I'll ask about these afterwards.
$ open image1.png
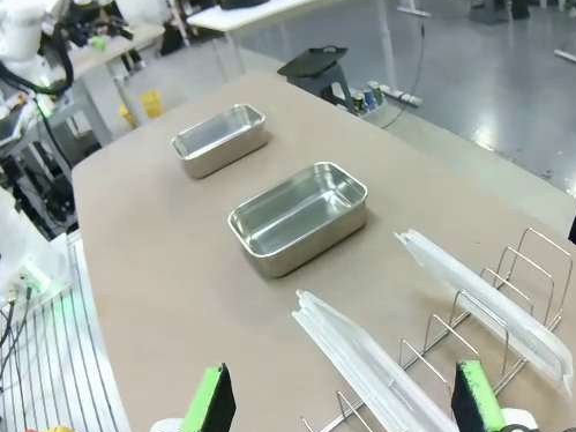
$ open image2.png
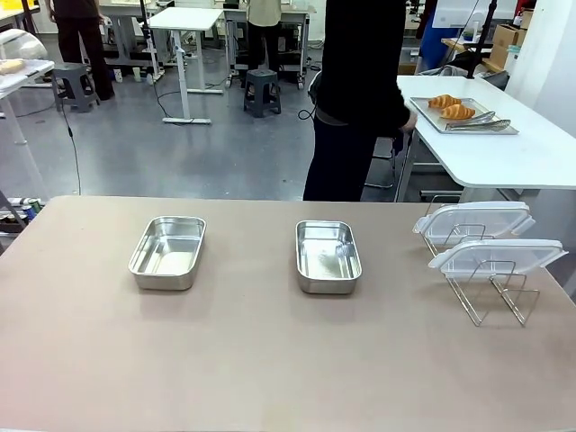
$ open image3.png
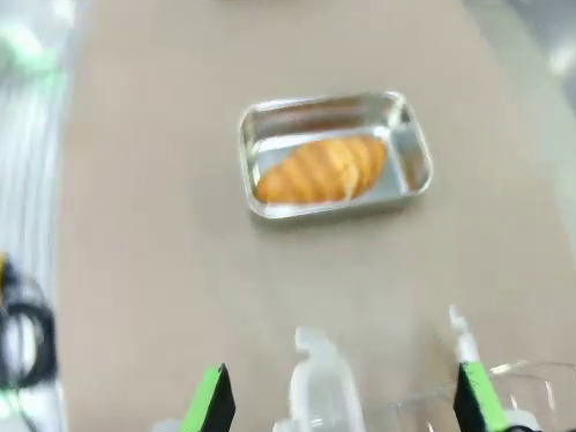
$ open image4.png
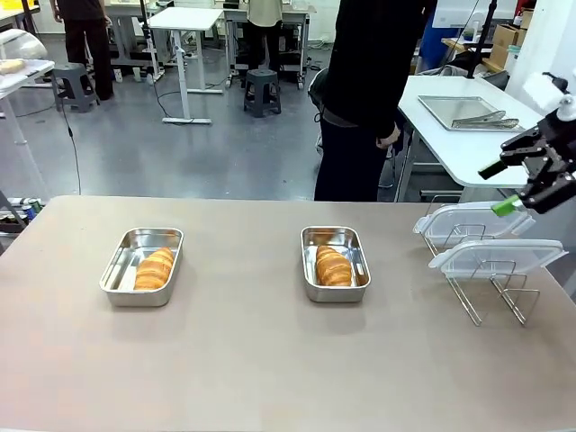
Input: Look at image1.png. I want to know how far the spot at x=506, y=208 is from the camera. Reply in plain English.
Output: Somewhere near 0.54 meters.
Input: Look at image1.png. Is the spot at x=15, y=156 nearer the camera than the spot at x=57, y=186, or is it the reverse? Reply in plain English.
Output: The spot at x=15, y=156 is nearer.
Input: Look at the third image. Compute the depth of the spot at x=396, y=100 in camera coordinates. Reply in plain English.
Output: Roughly 0.43 meters from the viewpoint.
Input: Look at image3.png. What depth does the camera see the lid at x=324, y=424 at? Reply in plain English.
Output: It's about 0.36 meters away.
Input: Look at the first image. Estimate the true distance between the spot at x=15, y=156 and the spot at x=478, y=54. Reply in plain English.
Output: Just about 3.38 meters.
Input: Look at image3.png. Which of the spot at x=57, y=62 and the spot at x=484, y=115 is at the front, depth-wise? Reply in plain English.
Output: The spot at x=484, y=115.
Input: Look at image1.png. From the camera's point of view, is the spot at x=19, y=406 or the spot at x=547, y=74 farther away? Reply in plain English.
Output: That's the spot at x=547, y=74.
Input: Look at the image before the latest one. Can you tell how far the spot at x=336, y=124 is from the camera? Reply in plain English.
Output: Estimated at 0.46 meters.
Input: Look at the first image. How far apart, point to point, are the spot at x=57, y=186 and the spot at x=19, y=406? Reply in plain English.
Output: Approximately 2.15 meters.
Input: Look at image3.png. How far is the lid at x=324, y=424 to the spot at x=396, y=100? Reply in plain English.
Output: Straight line: 0.34 meters.
